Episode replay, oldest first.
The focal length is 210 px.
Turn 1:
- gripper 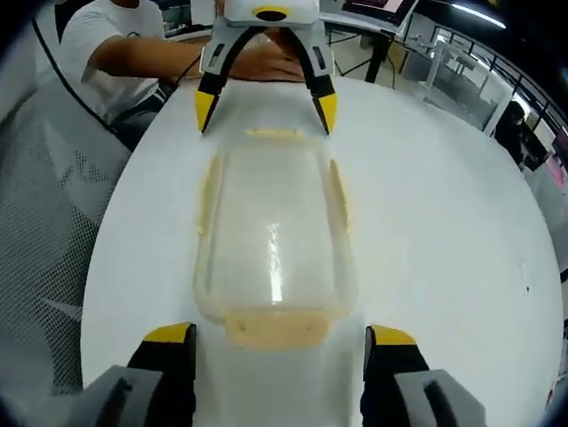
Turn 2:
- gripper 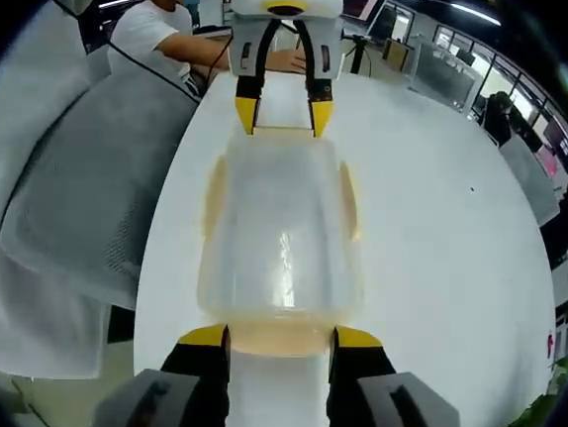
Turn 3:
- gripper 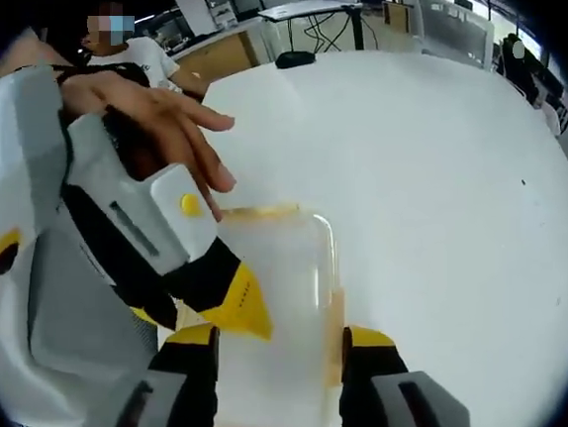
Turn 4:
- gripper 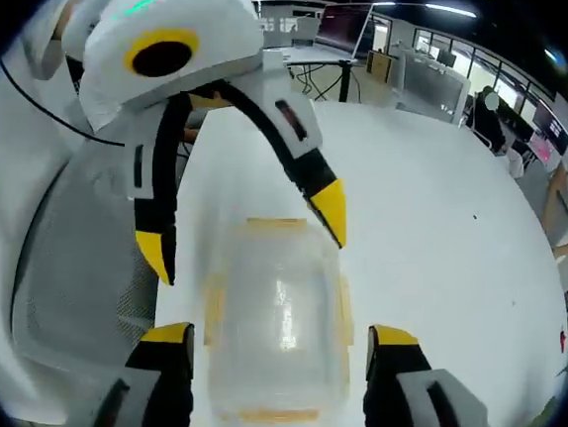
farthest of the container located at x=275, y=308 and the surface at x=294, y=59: the surface at x=294, y=59
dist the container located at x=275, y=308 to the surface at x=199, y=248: 130 mm
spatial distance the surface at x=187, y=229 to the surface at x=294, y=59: 580 mm
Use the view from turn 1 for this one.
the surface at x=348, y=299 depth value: 137 mm
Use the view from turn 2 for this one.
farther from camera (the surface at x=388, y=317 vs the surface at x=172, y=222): the surface at x=172, y=222
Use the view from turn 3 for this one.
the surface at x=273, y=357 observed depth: 164 mm
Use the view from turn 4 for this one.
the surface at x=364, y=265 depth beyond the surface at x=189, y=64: 186 mm
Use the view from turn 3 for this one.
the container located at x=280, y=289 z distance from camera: 195 mm
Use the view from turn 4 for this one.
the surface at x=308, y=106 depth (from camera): 106 mm
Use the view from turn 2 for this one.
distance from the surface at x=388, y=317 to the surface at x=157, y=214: 299 mm
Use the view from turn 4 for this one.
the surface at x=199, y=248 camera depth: 262 mm
